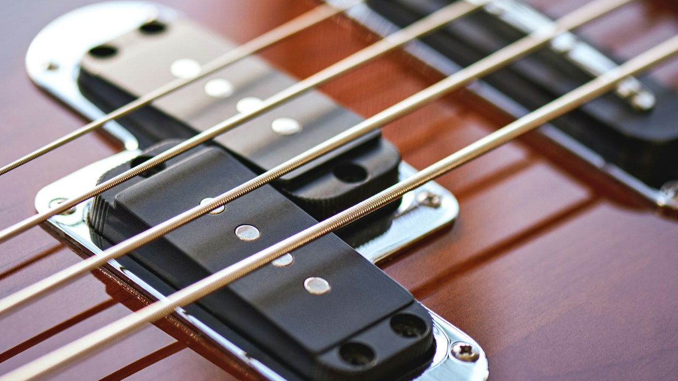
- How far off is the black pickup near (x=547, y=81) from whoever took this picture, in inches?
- It's 15.3 inches away.
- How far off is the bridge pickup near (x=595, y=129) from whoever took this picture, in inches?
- It's 14.9 inches away.
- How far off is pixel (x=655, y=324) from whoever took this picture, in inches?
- It's 13.6 inches away.
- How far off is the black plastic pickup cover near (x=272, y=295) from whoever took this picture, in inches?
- It's 12.8 inches away.
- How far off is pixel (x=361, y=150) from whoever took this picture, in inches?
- It's 14.1 inches away.
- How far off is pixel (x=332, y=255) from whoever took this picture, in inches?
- It's 13.1 inches away.
